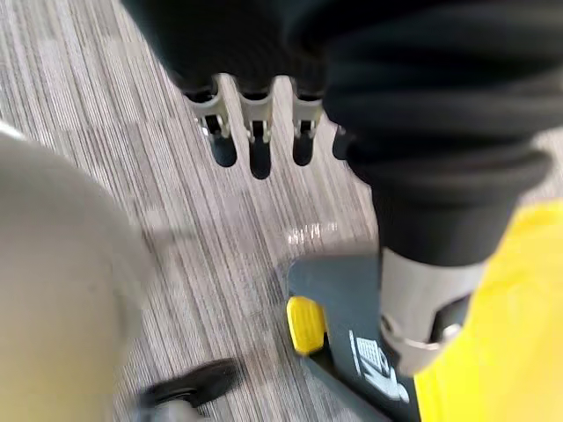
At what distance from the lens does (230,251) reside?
59.2 centimetres

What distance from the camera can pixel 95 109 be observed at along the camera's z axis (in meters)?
0.531

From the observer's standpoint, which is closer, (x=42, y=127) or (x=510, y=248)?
(x=510, y=248)

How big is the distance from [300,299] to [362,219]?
0.300 m

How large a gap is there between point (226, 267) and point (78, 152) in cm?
36.1

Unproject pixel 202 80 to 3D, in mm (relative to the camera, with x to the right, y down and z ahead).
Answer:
(-29, -45, 87)

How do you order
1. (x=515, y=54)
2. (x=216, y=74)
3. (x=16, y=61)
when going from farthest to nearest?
1. (x=16, y=61)
2. (x=216, y=74)
3. (x=515, y=54)

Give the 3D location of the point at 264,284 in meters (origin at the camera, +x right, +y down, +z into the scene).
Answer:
(-0.062, 0.155, 0.612)

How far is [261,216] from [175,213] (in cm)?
18.8

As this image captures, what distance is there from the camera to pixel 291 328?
1.914 feet

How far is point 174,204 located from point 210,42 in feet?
1.781

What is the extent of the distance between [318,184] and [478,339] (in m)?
0.519

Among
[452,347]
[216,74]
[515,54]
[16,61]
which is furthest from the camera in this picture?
[16,61]

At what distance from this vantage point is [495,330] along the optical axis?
23.6 centimetres

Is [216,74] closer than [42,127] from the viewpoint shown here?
Yes

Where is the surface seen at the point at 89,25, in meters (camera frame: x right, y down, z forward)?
(-0.422, -0.397, 0.549)

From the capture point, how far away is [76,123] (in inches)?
20.24

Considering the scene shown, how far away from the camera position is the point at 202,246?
1.871ft

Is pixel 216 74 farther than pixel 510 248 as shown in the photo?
No

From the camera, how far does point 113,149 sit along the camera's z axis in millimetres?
531

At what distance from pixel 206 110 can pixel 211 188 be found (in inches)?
19.07

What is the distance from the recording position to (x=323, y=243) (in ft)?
2.244

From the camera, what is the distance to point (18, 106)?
48.1 centimetres
